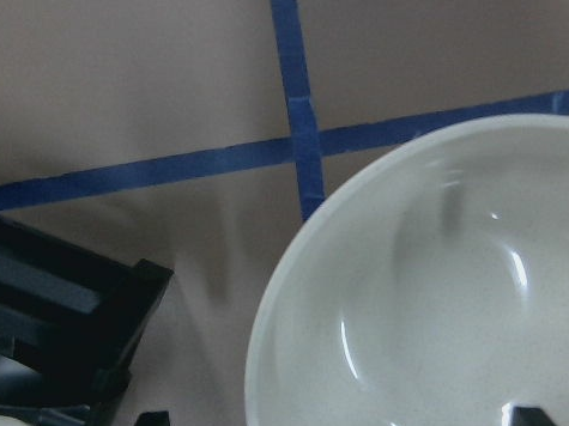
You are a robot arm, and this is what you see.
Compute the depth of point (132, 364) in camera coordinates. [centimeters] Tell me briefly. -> In this image, the depth of point (132, 364) is roughly 22.1 cm.
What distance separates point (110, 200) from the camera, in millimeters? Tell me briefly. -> Along the camera's viewing axis, point (110, 200) is 212 mm out.
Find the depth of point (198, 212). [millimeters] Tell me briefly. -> Relative to the camera, point (198, 212) sits at a depth of 214 mm.
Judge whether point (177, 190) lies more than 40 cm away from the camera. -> no
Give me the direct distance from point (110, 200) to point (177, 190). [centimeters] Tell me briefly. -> The 3D distance between point (110, 200) and point (177, 190) comes to 2.6 cm.
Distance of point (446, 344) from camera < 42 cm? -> yes
